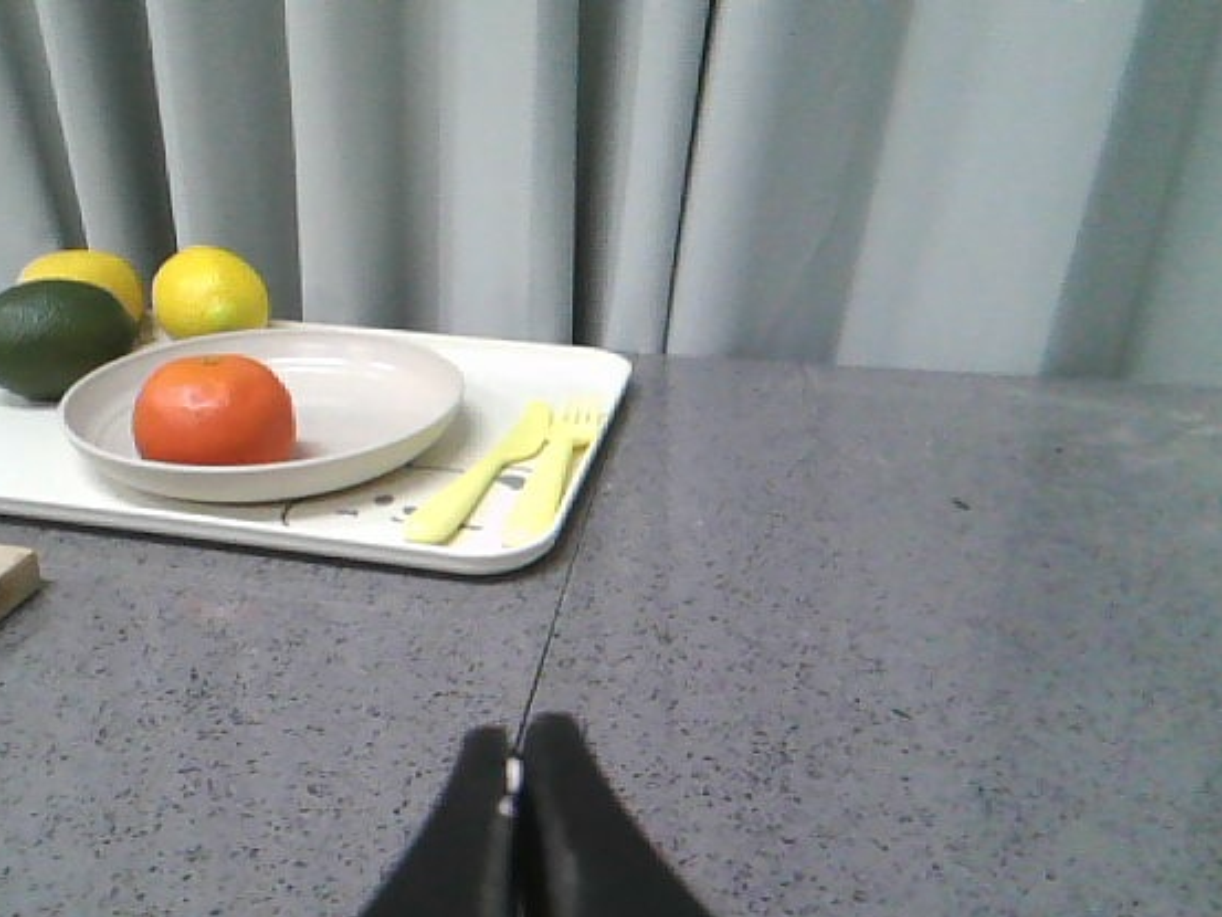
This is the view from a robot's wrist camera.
When adding a border on one side to centre the orange at pixel (x=217, y=407), which side gets the border, left or right?
=> Left
If the orange at pixel (x=217, y=407) were pushed sideways toward the image's middle, would it go right or left?
=> Right
